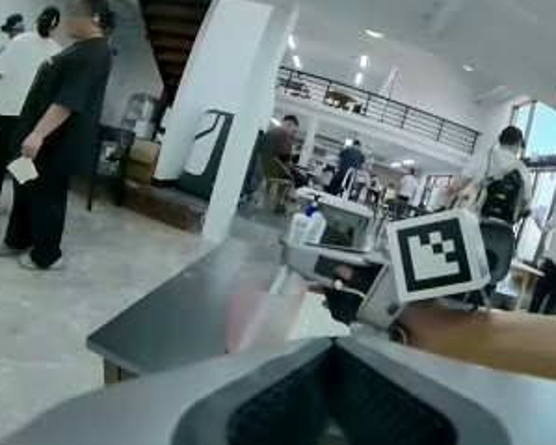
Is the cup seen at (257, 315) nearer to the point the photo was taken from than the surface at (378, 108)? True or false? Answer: true
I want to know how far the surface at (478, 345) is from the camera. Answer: 19.4 centimeters
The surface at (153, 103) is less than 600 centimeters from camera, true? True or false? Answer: true
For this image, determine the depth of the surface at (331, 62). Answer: 328.6 centimeters
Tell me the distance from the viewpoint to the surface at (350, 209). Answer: 221.4 centimeters
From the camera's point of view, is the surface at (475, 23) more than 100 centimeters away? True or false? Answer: true
